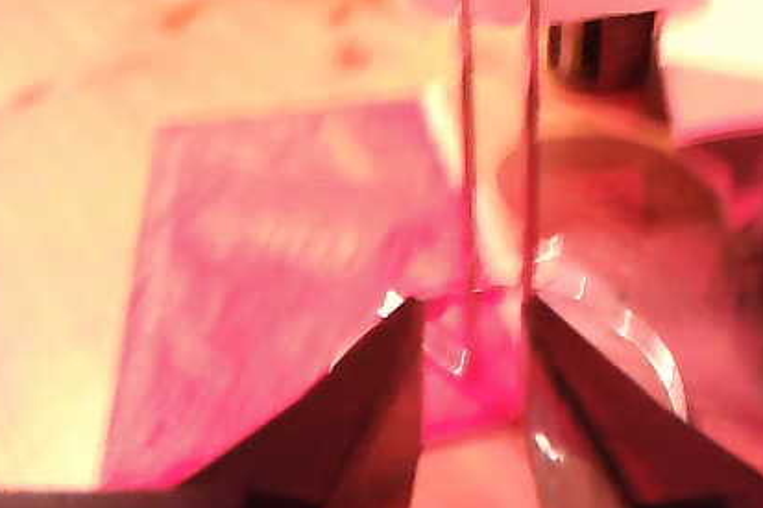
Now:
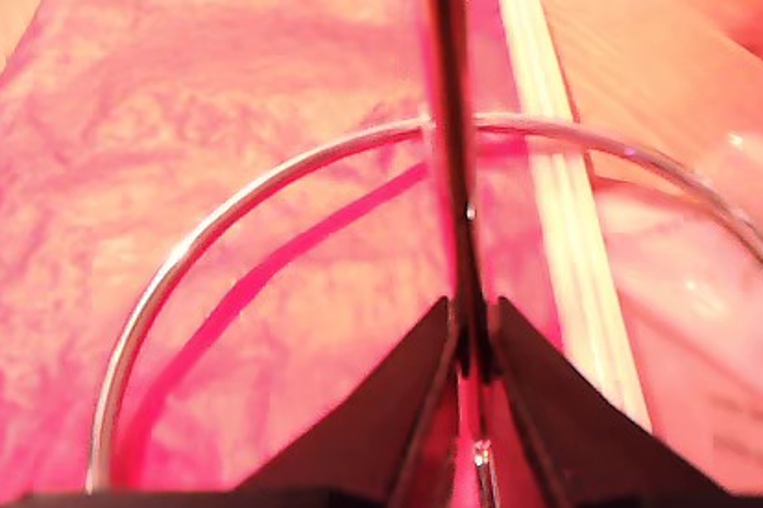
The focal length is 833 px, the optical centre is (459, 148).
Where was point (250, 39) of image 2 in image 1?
[306, 193]
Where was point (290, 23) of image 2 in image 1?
[328, 183]
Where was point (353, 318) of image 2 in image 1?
hidden
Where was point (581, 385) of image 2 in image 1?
on the gripper
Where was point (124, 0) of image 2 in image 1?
[210, 171]
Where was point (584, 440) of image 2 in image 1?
on the gripper
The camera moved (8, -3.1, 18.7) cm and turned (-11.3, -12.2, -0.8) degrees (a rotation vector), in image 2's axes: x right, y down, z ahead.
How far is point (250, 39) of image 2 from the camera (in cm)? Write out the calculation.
In image 1: (306, 193)
Lens distortion: small
Corrected for the turn = (306, 193) rotated by (11.3, 12.2, 0.8) degrees = (486, 27)
Parallax in x = 486 − 250 = 236 px
Pixels from centre = 486 − 459 = 27 px
Depth = (focal length × move right − pixels from centre × move ahead) ÷ parallax = (833 × 8 − 27 × 18.7) ÷ 236 = (6664 − 504.9) ÷ 236 = 6159.1 ÷ 236 = 26.1 cm
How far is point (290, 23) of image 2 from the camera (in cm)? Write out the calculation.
In image 1: (328, 183)
Lens distortion: small
Corrected for the turn = (328, 183) rotated by (11.3, 12.2, 0.8) degrees = (507, 17)
Parallax in x = 507 − 290 = 217 px
Pixels from centre = 507 − 459 = 48 px
Depth = (focal length × move right − pixels from centre × move ahead) ÷ parallax = (833 × 8 − 48 × 18.7) ÷ 217 = (6664 − 897.6) ÷ 217 = 5766.4 ÷ 217 = 26.6 cm
